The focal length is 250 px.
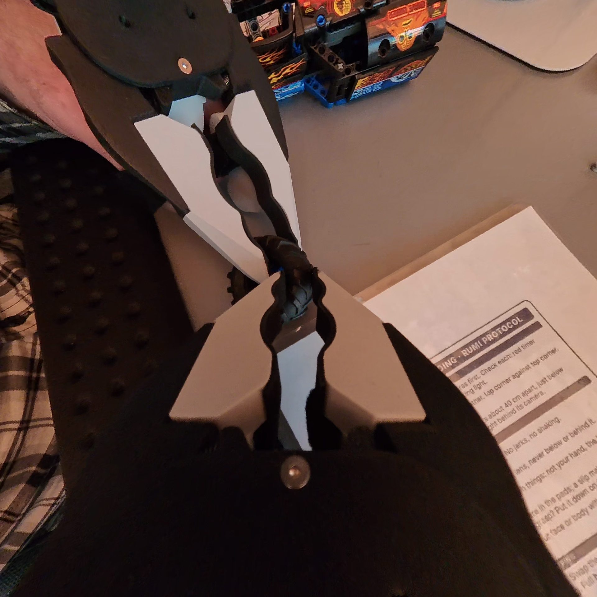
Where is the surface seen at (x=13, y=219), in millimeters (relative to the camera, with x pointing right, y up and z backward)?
(-348, 97, -306)

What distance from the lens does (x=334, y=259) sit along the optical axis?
18.8 centimetres

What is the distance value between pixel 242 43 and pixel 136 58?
0.196 feet

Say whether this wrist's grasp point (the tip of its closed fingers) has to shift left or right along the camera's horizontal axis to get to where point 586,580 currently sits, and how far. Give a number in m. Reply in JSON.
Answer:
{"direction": "right", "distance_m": 0.145}

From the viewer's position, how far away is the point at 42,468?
203mm

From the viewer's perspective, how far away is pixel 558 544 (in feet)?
0.430

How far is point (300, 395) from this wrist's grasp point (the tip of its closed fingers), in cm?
7.9

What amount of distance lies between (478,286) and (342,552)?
181 millimetres

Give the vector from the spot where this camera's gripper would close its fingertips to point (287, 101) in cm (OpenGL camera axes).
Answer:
(-1.1, 16.8, -8.0)

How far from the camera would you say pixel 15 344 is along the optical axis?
191mm

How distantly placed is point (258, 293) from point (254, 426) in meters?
0.054

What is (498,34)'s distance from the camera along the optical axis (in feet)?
0.733

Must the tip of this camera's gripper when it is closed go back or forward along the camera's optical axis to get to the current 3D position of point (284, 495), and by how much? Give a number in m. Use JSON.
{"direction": "back", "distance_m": 0.106}

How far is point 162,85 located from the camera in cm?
11.2

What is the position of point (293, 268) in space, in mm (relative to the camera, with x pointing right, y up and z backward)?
(-3, 17, -141)

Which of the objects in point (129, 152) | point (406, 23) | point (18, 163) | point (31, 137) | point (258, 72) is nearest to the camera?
point (129, 152)

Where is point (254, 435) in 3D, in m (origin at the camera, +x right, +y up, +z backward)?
(-0.028, -0.087, -0.159)

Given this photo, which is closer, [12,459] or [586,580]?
[586,580]

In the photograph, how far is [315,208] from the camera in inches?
7.90

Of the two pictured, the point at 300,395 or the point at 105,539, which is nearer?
the point at 105,539

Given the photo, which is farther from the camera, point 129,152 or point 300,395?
point 300,395

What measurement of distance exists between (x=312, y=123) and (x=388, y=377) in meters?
0.234

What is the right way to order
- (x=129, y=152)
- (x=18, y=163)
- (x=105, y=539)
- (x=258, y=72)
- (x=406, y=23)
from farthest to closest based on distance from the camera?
(x=18, y=163)
(x=406, y=23)
(x=258, y=72)
(x=129, y=152)
(x=105, y=539)

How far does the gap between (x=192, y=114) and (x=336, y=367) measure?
15.4cm

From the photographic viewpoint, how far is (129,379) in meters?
0.158

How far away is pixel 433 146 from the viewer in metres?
0.204

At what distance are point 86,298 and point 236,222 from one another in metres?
0.128
